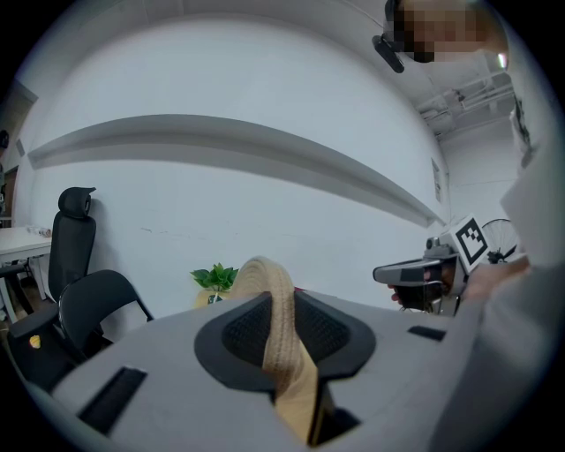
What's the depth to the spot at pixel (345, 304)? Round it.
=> Somewhere near 8 centimeters.
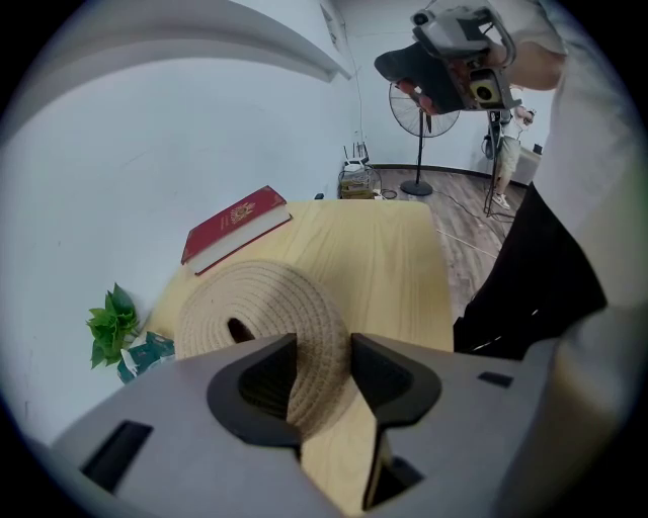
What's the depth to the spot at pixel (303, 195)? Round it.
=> Somewhere near 96 centimeters.
